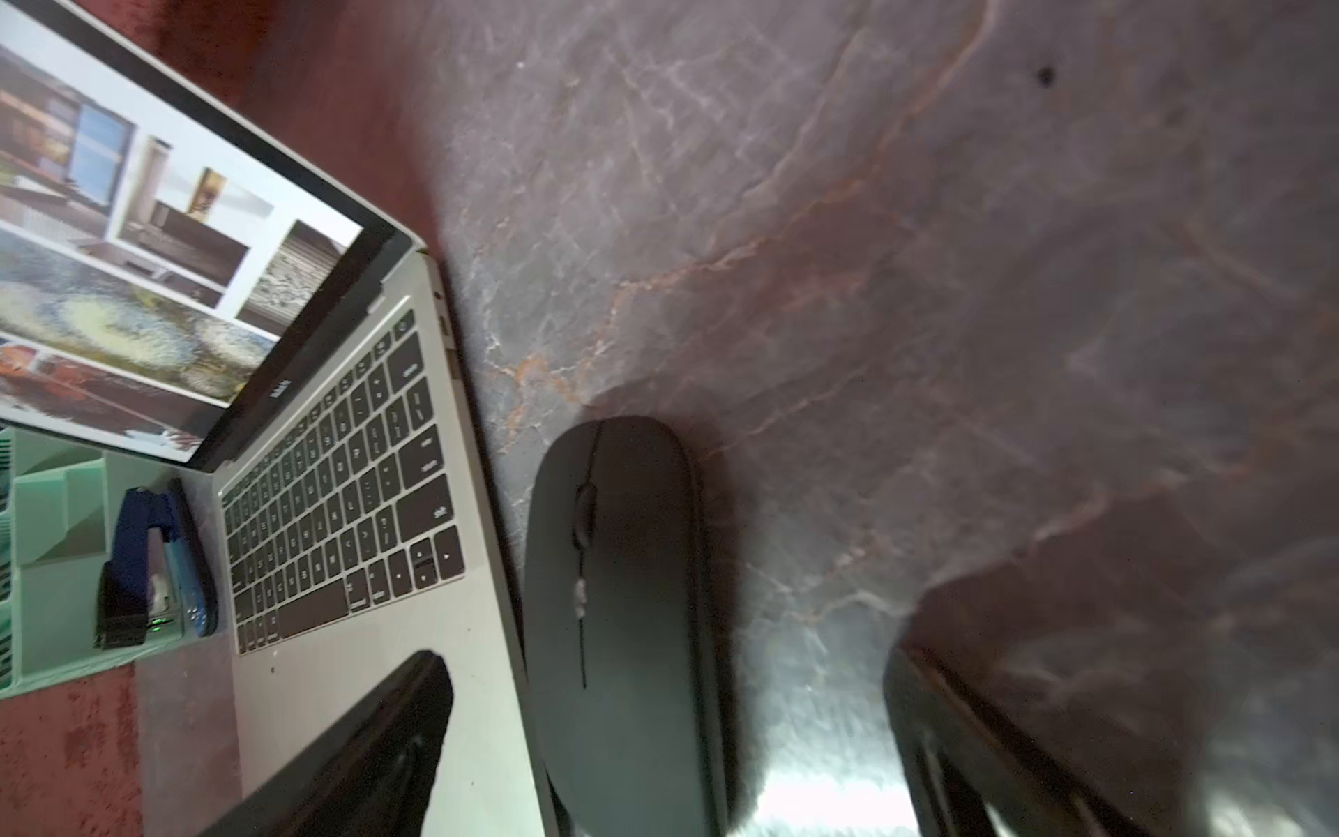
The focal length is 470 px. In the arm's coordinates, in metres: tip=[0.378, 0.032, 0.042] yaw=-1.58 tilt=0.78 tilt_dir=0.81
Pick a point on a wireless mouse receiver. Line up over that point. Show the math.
Wireless mouse receiver: pixel (455, 363)
Going straight down, the gripper lands at: (695, 655)
Gap right in the image ~ -0.113 m
Gap up in the image ~ 0.069 m
Image right, in the arm's axes = (cos(yaw), sin(yaw)) = (cos(-1.58), sin(-1.58)) = (-0.009, -1.000)
Image up, in the arm's axes = (-sin(yaw), cos(yaw)) = (1.000, -0.009)
Move = gap right * image right + gap up * image up = -0.113 * (-0.009, -1.000) + 0.069 * (1.000, -0.009) = (0.070, 0.112) m
New position = tip + move = (0.378, 0.032) + (0.070, 0.112) = (0.448, 0.144) m
Distance to move = sqrt(0.070**2 + 0.112**2) = 0.132 m
Lined up to begin with (within 0.02 m)? 0.132 >= 0.02, so no
